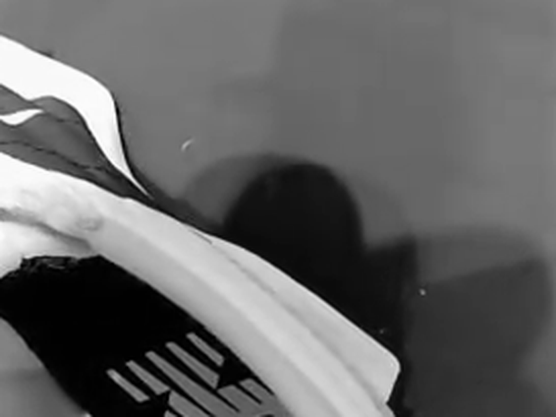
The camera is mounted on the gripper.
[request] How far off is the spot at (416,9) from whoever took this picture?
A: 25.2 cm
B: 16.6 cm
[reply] B
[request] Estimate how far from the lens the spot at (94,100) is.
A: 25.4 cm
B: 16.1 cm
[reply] B
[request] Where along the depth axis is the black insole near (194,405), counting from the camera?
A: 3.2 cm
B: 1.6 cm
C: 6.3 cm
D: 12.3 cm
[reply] D
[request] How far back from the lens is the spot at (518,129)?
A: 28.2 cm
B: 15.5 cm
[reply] B
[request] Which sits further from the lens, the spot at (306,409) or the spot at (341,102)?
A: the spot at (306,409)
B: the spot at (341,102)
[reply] B
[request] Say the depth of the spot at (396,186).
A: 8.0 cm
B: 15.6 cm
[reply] B
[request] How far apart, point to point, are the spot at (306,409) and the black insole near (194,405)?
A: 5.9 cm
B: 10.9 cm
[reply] A
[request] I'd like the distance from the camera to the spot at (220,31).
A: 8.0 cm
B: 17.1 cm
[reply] B
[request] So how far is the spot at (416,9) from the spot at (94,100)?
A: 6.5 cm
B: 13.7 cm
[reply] B
